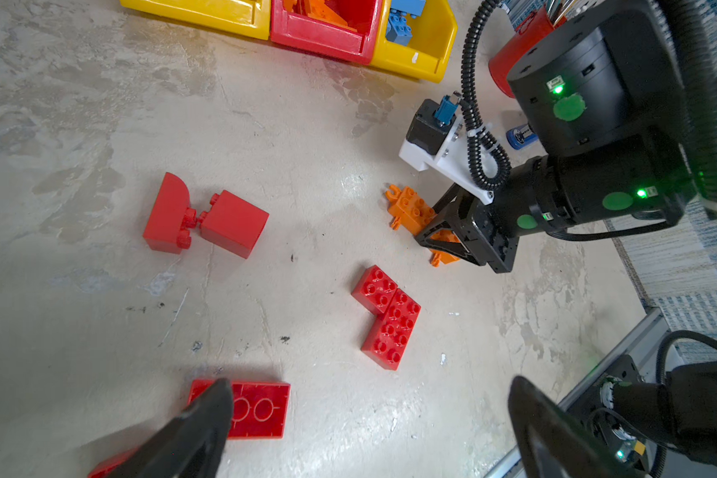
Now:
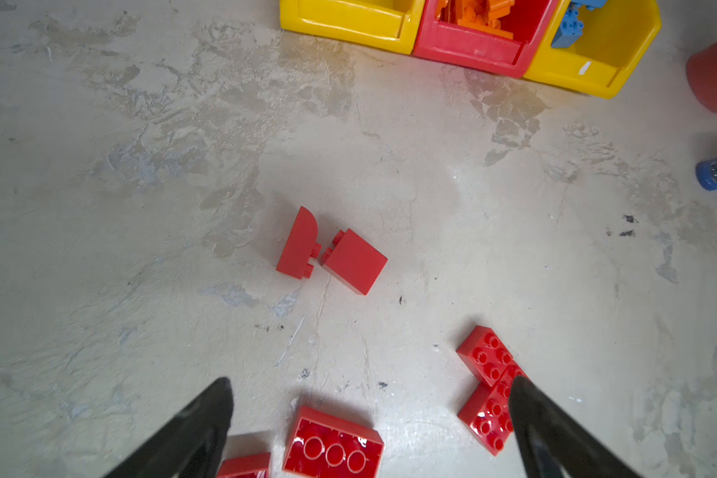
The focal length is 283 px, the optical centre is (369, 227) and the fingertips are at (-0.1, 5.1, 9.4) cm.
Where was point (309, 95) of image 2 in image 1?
[166, 76]
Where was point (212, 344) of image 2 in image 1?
[69, 340]
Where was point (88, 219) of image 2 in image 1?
out of view
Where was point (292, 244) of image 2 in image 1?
[159, 212]
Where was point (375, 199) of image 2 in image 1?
[253, 170]
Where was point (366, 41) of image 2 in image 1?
[221, 26]
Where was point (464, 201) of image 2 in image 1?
[339, 167]
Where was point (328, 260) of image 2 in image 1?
[204, 222]
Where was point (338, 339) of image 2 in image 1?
[230, 306]
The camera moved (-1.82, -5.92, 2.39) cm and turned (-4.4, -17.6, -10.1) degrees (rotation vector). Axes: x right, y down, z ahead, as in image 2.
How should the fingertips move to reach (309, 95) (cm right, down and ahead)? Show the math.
Match in image 1: (166, 76)
Lens distortion: small
With the camera's turn undone = (166, 76) rotated by (4.4, 17.6, 10.1) degrees = (297, 47)
Disparity in y = 47 - 95 = -48 px
Pixels from centre = 47 - 227 = -180 px
Depth = (focal length × move down - pixels from centre × move ahead) / disparity = (283 × (-5.92) - (-180) × 2.39) / (-48) = (-1675.36 - (-430.2)) / (-48) = -1245.16 / (-48) = 25.9 cm
Right of the camera ≈ -5.6 cm
Down from the camera ≈ -11.3 cm
From the fingertips = (right, down, depth) - fingertips = (-5.6, -11.3, 25.9) - (-0.1, 5.1, 9.4) = (-5.5, -16.4, 16.5) cm
Is that point where the fingertips would close? no
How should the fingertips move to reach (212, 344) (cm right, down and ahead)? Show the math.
Match in image 1: (69, 340)
Lens distortion: small
With the camera's turn undone = (69, 340) rotated by (4.4, 17.6, 10.1) degrees = (206, 259)
Disparity in y = 259 - 344 = -85 px
Pixels from centre = 259 - 227 = 32 px
Depth = (focal length × move down - pixels from centre × move ahead) / disparity = (283 × (-5.92) - 32 × 2.39) / (-85) = (-1675.36 - 76.48) / (-85) = -1751.84 / (-85) = 20.6 cm
Right of the camera ≈ -11.4 cm
Down from the camera ≈ 8.1 cm
From the fingertips = (right, down, depth) - fingertips = (-11.4, 8.1, 20.6) - (-0.1, 5.1, 9.4) = (-11.3, 3.0, 11.2) cm
Is that point where the fingertips would close? no
